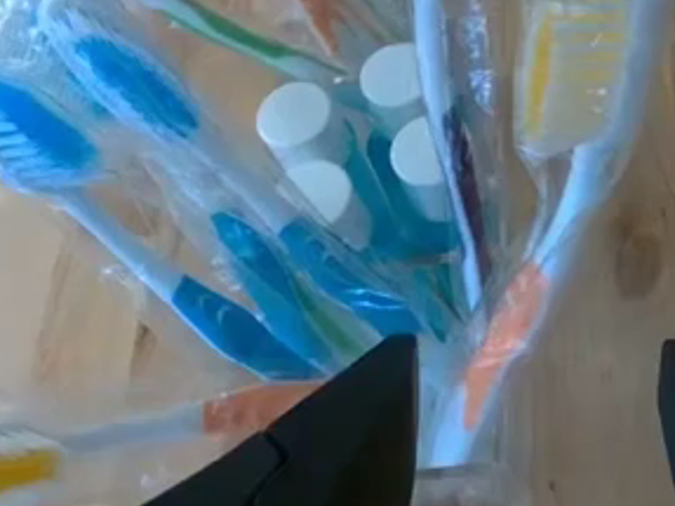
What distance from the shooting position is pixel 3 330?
0.341 metres

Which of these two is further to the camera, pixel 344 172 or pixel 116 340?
pixel 116 340

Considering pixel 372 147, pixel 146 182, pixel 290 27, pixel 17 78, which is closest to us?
pixel 17 78

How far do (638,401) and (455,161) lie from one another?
12.3cm

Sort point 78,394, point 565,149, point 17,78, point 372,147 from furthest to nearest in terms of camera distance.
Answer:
1. point 78,394
2. point 372,147
3. point 17,78
4. point 565,149

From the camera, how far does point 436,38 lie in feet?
0.548

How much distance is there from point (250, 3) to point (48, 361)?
0.623ft

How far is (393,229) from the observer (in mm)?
206

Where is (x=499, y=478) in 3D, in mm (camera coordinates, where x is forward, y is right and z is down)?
(248, 54, 75)

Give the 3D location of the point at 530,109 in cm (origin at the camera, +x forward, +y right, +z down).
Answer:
(10.8, 2.8, -2.1)

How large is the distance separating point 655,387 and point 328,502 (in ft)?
0.697

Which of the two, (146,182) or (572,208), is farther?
(146,182)

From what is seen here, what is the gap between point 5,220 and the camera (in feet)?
1.211

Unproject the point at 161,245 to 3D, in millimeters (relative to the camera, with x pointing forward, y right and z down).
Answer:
(187, -40, -2)

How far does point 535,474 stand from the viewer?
9.71 inches

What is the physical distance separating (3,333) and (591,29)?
0.305m

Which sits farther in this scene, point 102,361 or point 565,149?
point 102,361

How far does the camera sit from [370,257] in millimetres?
193

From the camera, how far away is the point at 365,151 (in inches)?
8.52

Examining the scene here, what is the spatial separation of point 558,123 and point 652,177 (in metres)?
0.194

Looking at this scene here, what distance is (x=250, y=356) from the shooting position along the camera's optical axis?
7.51 inches

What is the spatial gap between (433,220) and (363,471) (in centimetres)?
13.6

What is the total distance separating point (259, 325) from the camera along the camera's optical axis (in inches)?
7.55
